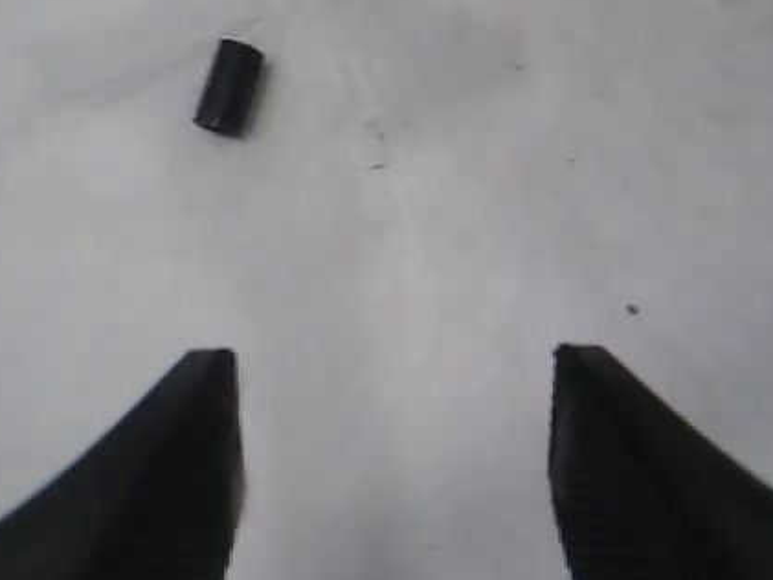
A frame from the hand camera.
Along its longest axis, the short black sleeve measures 3.5 centimeters.
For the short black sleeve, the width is 2.0 centimeters.
